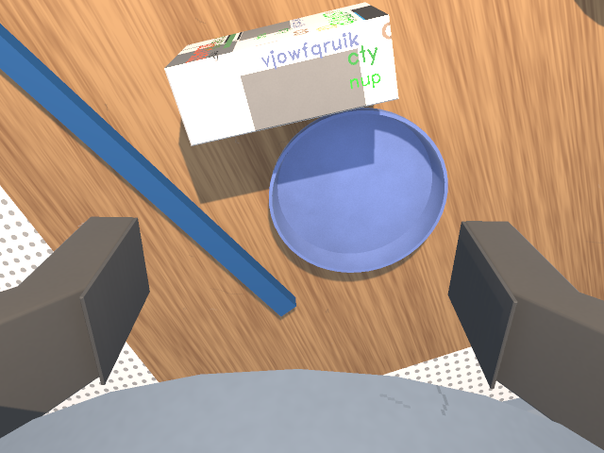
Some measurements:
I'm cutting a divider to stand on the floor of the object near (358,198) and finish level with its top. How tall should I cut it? 0.6 inches.
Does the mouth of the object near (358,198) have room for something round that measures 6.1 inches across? No.
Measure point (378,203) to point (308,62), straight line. 5.1 inches.
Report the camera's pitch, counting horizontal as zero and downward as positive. 60°.
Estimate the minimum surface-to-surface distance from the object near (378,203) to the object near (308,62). 0.6 inches.
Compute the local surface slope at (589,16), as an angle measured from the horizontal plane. 0°.
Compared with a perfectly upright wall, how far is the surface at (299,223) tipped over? 90°.
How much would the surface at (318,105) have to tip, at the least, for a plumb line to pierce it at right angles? 0°.
